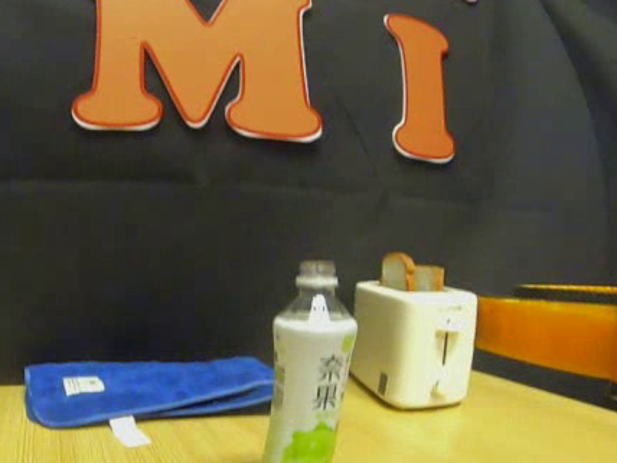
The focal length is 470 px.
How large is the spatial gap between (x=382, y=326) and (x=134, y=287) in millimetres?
345

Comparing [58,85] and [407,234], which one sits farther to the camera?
[407,234]

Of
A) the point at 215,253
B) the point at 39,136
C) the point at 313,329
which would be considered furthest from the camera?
the point at 215,253

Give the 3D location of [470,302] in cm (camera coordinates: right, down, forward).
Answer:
(22.5, 9.1, 58.7)

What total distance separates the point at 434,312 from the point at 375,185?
23.9 centimetres

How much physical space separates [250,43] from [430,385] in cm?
56.7

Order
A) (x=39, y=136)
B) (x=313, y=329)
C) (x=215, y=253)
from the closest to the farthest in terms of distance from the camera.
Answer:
(x=313, y=329) → (x=39, y=136) → (x=215, y=253)

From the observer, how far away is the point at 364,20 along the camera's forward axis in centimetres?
72.5

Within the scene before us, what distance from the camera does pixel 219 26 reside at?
23.73 inches

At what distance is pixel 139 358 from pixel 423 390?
15.70 inches

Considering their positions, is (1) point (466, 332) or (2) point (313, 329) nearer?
(2) point (313, 329)

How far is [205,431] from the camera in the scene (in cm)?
46.7

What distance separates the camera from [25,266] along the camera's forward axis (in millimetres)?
511

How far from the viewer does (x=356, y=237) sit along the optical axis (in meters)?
0.702

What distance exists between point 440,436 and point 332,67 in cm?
58.3

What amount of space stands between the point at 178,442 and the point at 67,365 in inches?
9.04

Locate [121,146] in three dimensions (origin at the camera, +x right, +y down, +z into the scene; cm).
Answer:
(-23.5, -13.1, 56.1)

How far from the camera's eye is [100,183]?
1.807 feet

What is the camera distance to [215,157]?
617 mm

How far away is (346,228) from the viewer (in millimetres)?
695

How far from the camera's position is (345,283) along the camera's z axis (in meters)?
0.699

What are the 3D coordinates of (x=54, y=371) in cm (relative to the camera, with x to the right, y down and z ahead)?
(-33.0, 21.6, 52.0)

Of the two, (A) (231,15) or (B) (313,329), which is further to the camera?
(A) (231,15)
